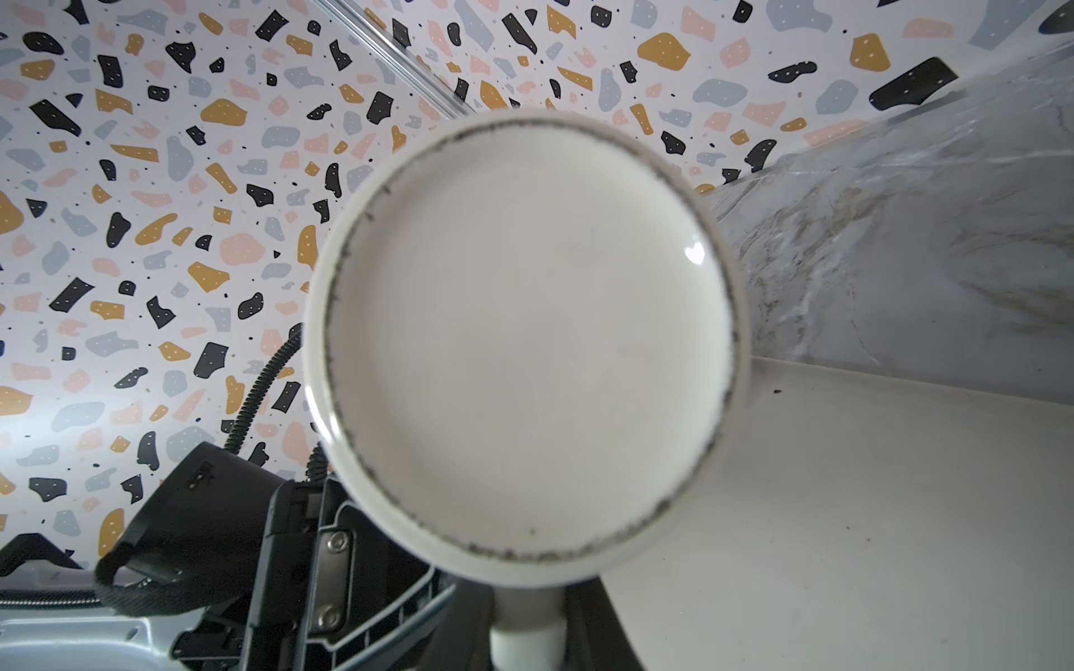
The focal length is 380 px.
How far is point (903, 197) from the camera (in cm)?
30.8
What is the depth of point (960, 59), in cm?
32.0
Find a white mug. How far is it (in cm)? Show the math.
Pixel: (512, 243)
Edges: (337, 215), (702, 471)
Apparent size = √((702 - 337)² + (471 - 215)²) = 446 px
True size ≈ 6.9 cm
Depth = focal length × true size / apparent size = 380 × 6.9 / 446 = 5.9 cm
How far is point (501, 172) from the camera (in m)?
0.061
